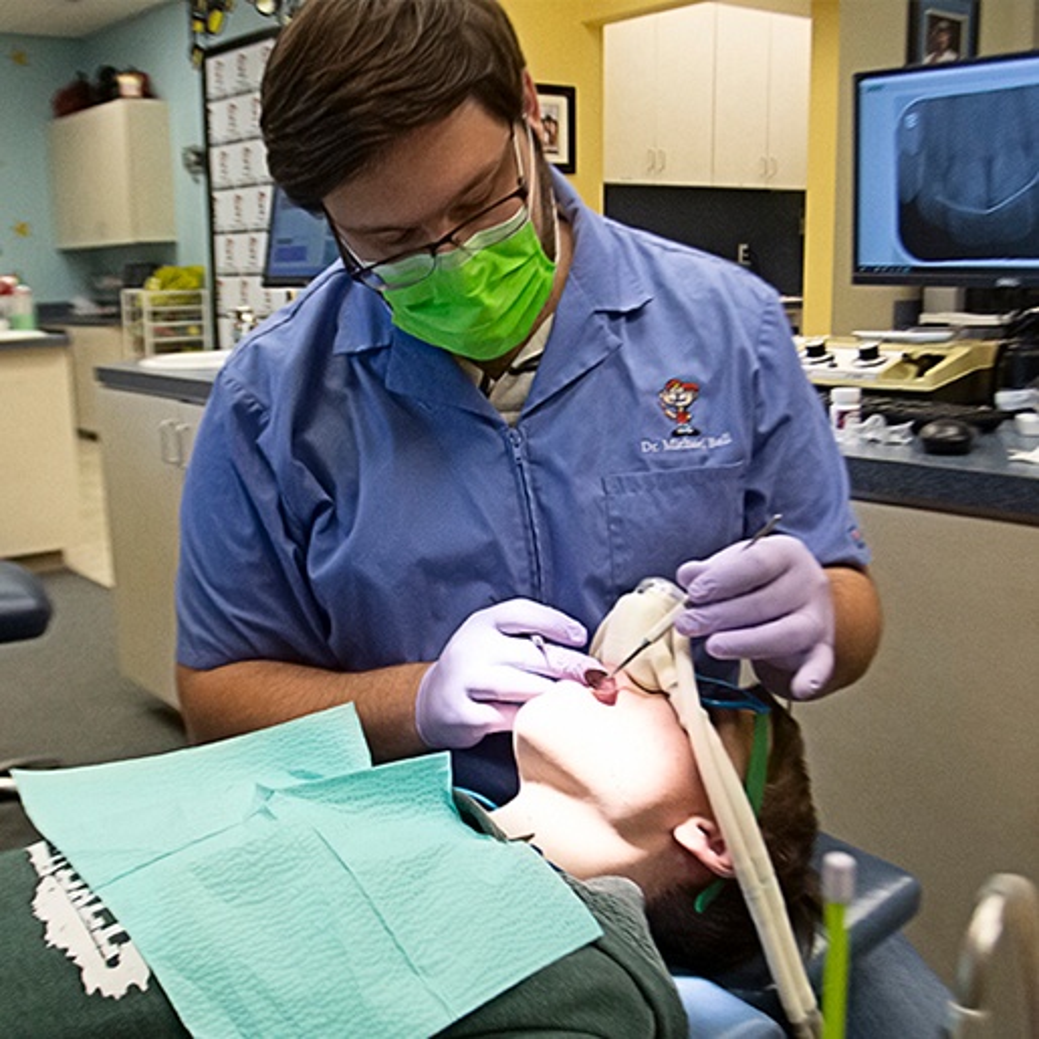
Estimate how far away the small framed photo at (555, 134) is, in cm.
476.8
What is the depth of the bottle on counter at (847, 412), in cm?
185.4
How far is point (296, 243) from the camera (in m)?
2.65
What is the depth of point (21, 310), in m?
4.72
